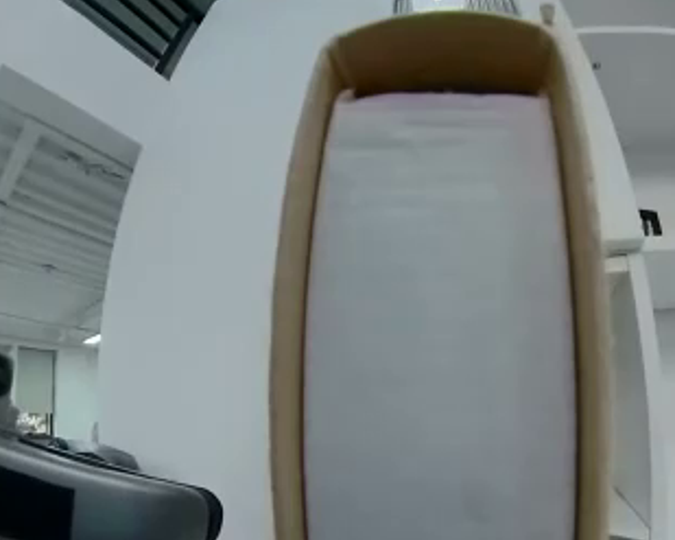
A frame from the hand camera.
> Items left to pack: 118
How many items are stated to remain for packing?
118 items
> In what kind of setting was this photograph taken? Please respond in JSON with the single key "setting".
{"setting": "indoor room with white walls"}
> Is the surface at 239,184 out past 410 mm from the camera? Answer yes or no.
Yes.
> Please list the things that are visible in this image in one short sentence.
The image shows an open brown box with pale contents, white shelving, a white wall, and a dark, rounded object at the lower left.
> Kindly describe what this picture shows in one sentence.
The picture shows a close view of a narrow, open brown container holding something whitish, with white walls and shelving around it.
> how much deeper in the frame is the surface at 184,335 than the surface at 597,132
670 mm.
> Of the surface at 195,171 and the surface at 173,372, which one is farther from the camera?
The surface at 195,171.
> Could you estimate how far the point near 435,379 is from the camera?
50 mm.
